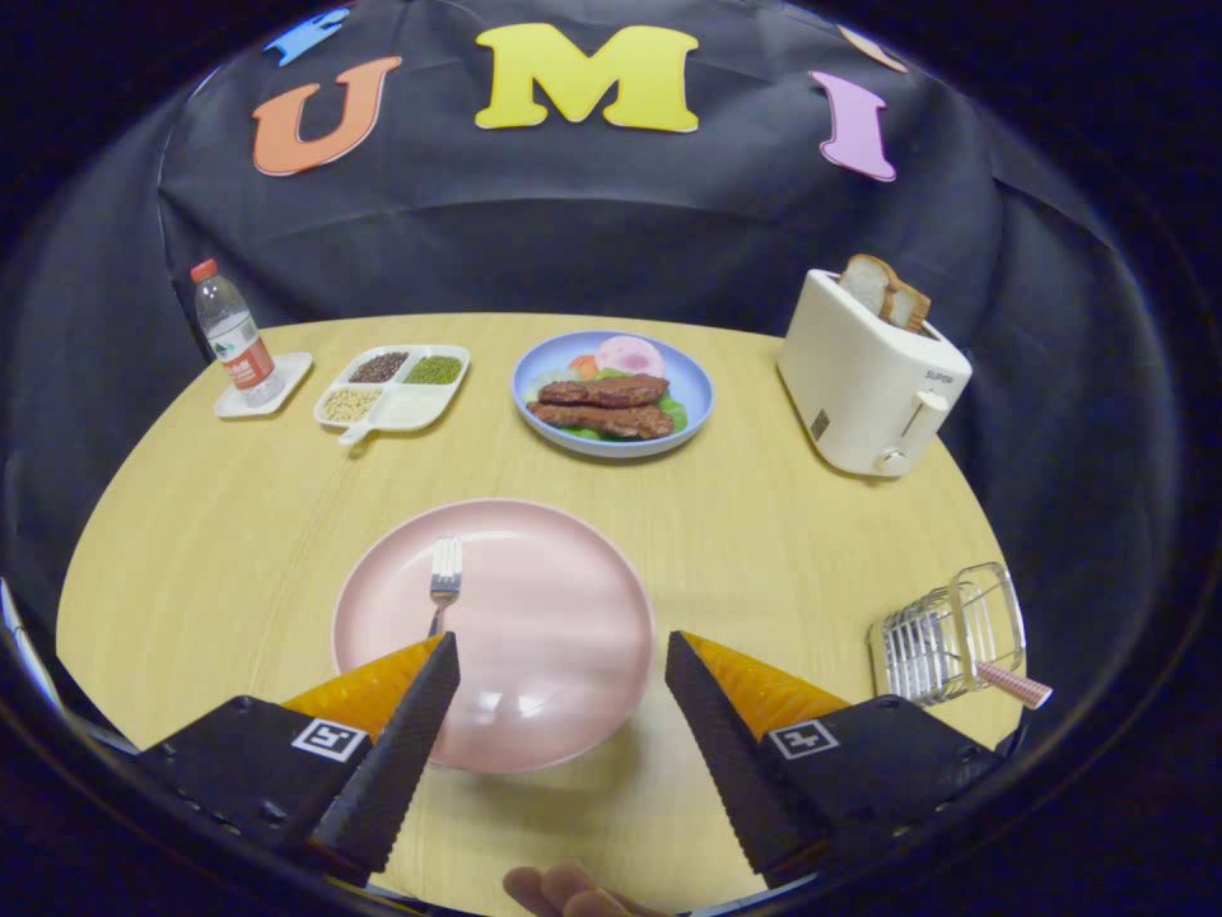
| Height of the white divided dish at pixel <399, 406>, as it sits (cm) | 2.9 |
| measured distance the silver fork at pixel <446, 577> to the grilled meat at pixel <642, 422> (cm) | 21.6 |
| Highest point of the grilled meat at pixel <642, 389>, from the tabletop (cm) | 4.8 |
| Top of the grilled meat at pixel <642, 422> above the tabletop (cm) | 4.1 |
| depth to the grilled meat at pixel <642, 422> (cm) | 35.1 |
